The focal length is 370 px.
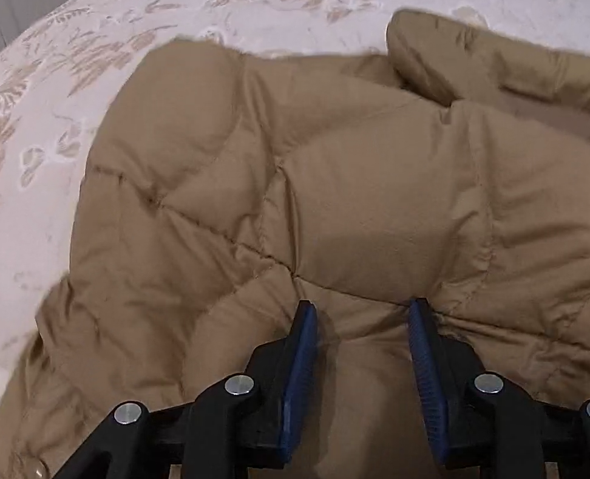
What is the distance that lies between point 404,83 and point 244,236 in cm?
13.6

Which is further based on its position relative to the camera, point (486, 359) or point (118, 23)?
point (118, 23)

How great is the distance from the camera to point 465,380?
0.075 metres

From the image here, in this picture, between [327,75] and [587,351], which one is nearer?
[587,351]

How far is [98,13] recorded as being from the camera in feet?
1.291

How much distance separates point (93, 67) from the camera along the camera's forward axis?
301mm

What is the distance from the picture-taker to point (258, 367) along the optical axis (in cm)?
8.8

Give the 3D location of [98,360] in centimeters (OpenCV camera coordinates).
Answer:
(-7.2, 4.3, 11.8)

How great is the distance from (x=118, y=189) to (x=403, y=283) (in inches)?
4.30

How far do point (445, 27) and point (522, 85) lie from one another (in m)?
0.075

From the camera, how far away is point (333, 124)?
0.129 m

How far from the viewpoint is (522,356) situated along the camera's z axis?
0.320ft

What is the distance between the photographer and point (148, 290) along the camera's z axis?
0.396 ft

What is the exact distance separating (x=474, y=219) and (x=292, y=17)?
12.60 inches

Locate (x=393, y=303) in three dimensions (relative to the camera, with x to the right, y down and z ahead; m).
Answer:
(0.032, 0.021, 0.120)

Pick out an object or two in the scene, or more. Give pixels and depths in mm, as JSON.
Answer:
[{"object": "bed", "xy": [57, 69], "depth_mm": 310}, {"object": "tan quilted puffer jacket", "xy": [391, 190], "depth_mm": 115}]

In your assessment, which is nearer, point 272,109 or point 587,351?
point 587,351

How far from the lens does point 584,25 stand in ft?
1.220
